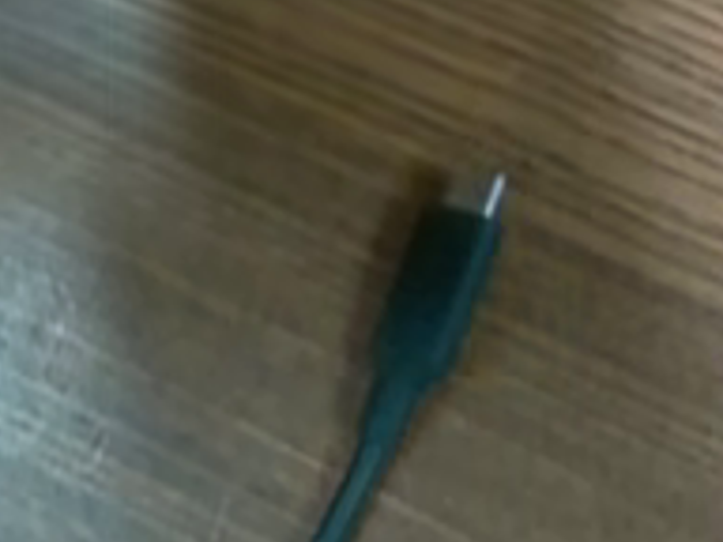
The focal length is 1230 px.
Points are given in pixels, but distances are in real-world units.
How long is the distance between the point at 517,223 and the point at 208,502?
0.197 ft

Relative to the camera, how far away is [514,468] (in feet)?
0.57

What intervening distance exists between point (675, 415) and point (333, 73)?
0.232 feet

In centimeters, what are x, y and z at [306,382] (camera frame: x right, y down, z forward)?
(-0.8, 1.6, 17.6)

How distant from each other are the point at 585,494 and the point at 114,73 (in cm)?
9.5

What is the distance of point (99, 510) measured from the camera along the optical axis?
17.2 cm

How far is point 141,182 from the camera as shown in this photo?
0.607 ft

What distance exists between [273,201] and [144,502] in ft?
0.16

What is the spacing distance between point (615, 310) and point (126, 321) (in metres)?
0.07

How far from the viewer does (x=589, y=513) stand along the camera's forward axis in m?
0.17

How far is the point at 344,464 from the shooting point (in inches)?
6.83

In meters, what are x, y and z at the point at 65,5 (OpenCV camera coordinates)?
(-0.048, -0.042, 0.193)

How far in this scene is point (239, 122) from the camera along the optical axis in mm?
187

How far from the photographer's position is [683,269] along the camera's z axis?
0.18 meters

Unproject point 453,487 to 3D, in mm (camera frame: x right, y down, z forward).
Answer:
(12, 30, 172)

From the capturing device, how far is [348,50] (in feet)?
0.62

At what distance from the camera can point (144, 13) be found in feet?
0.63

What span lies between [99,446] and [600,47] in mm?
95
